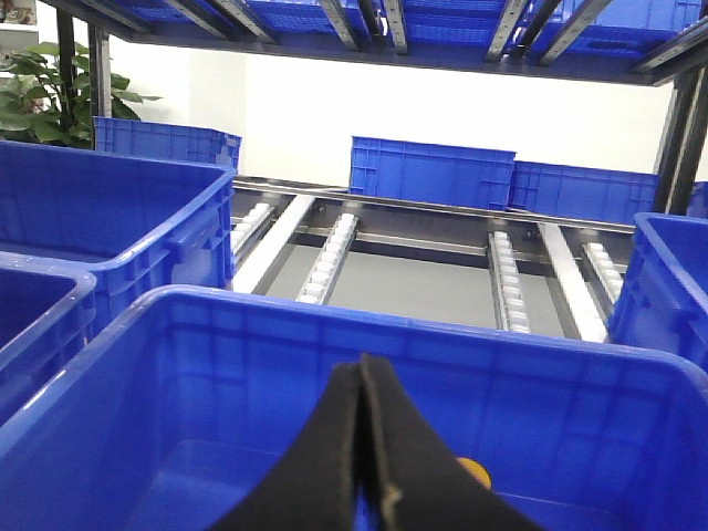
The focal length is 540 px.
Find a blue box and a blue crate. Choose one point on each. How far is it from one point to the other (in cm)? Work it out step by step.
Blue box: at (163, 423), depth ≈ 47.6 cm
Blue crate: at (389, 168), depth ≈ 149.1 cm
Gap in the image plane ≈ 46.5 cm
Depth gap = 149.1 − 47.6 = 101.5 cm
Total distance = √(gap in the image plane² + depth gap²) = √(46.5² + 101.5²) = 111.6 cm
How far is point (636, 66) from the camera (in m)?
1.90
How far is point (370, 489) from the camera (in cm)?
9.5
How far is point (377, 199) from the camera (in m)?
1.13
